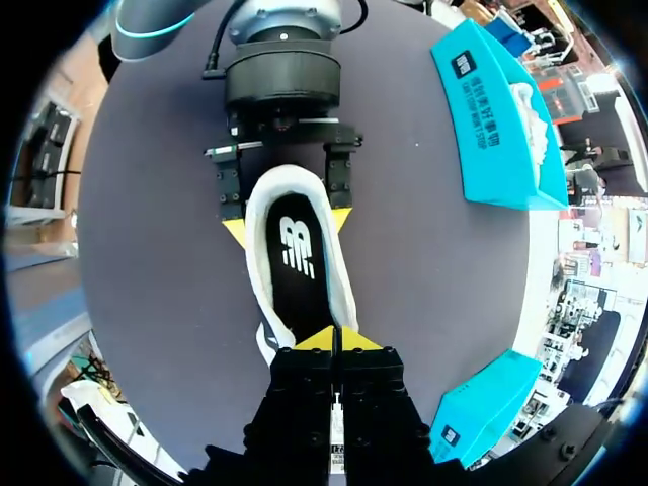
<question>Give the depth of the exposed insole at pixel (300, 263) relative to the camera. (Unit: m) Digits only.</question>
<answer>0.202</answer>
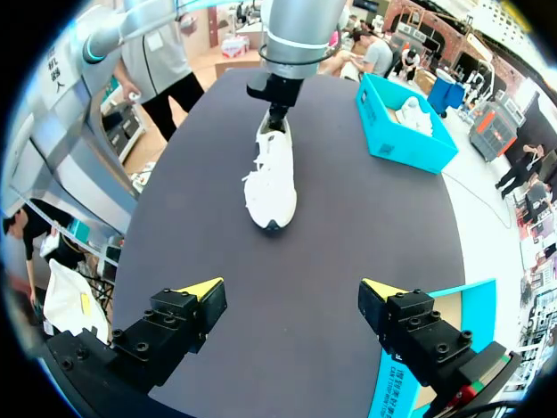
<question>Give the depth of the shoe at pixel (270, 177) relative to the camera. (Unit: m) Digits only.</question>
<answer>0.354</answer>
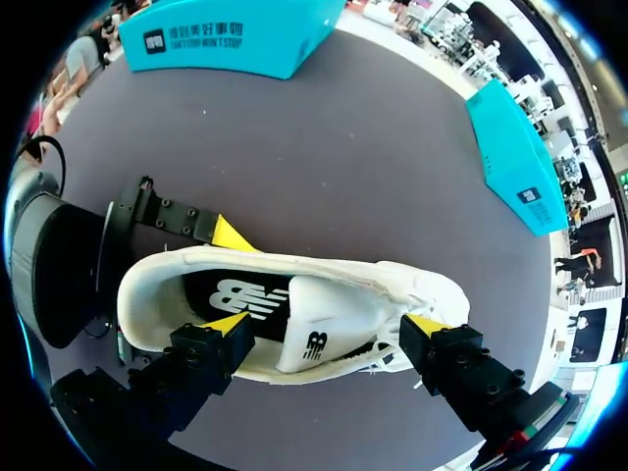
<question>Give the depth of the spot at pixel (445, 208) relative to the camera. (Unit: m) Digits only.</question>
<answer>0.265</answer>
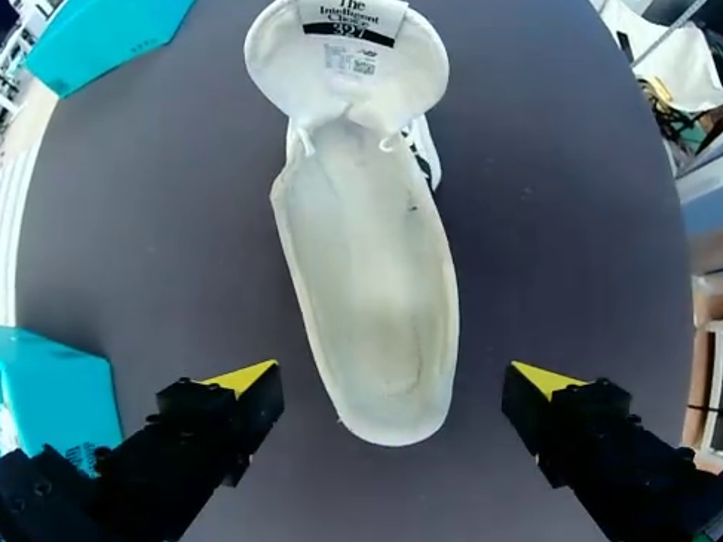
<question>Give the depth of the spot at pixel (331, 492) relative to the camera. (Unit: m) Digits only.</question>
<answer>0.218</answer>
